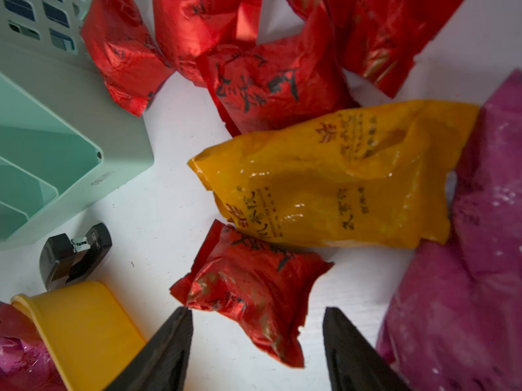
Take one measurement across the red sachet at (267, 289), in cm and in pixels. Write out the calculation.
True size ≈ 6.7 cm
Edges: (199, 250), (306, 312)
Apparent size = √((306 − 199)² + (312 − 250)²) = 124 px
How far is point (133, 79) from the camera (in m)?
0.157
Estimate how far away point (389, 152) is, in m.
0.078
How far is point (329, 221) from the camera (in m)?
0.096
